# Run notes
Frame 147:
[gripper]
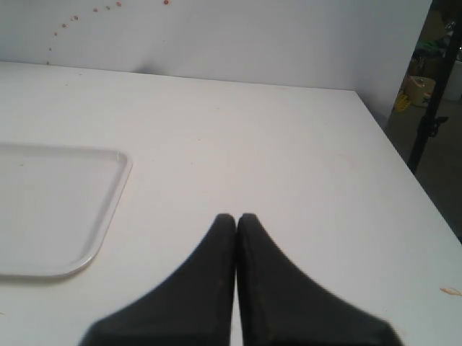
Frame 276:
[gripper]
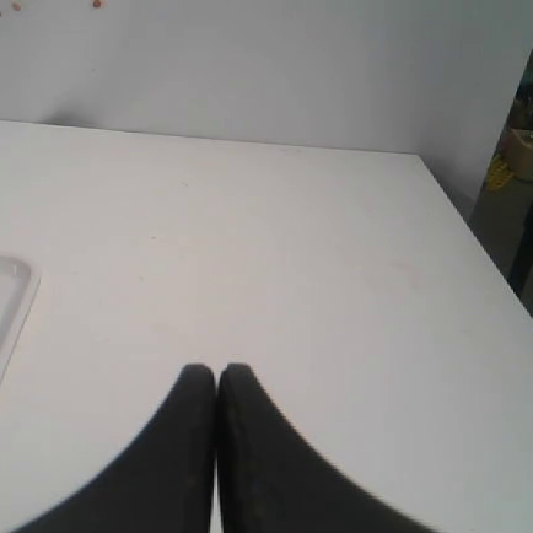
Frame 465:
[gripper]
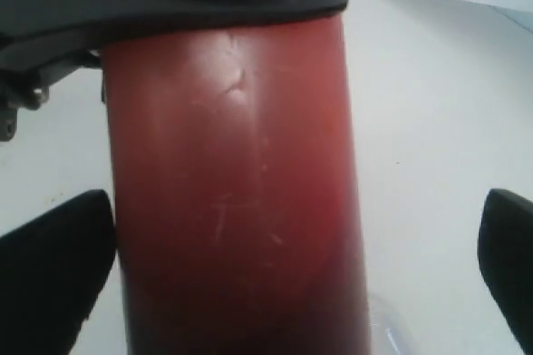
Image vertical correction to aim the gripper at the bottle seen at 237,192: up
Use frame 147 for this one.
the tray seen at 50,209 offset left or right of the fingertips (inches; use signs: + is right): -7
